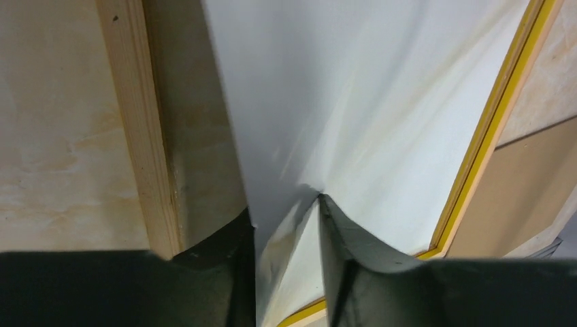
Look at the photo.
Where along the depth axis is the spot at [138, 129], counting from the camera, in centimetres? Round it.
15 centimetres.
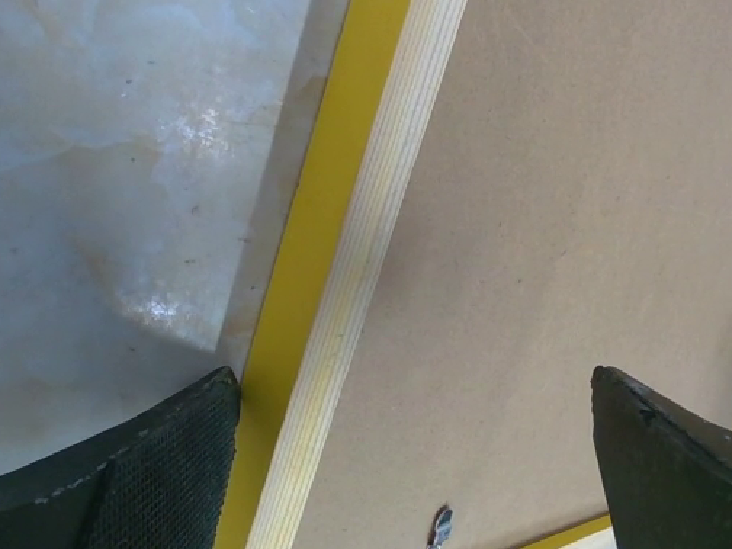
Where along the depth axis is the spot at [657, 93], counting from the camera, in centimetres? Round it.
22 centimetres.
